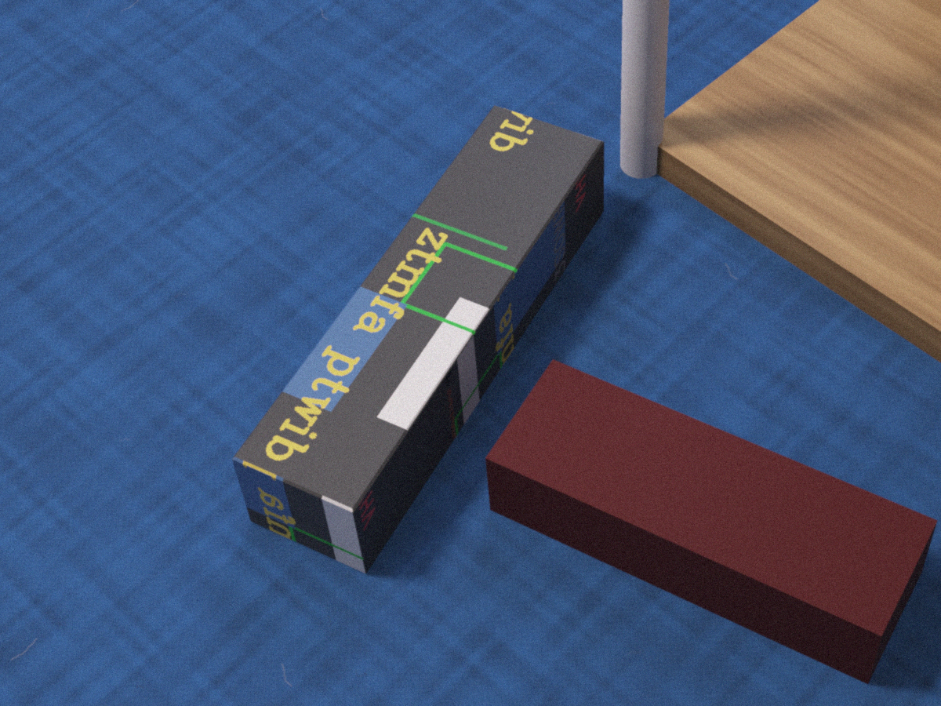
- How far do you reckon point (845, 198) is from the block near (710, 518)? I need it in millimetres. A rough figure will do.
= 159
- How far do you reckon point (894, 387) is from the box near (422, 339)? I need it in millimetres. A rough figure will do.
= 164
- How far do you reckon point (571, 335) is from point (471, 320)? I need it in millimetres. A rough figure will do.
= 56
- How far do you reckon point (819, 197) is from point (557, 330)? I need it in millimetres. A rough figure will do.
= 109
